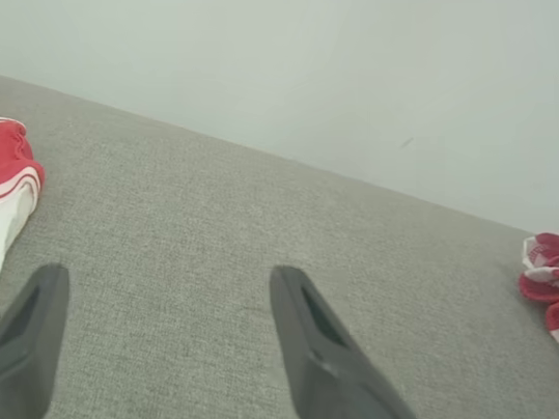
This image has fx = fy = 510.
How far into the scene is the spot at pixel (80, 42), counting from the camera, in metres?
Close to 0.580m.

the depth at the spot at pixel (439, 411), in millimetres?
Approximately 245mm.

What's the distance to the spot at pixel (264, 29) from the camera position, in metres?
Close to 0.603m.

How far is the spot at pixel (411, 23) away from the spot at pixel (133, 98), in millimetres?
Roughly 324mm.

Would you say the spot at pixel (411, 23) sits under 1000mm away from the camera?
Yes.

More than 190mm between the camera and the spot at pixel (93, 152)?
Yes.

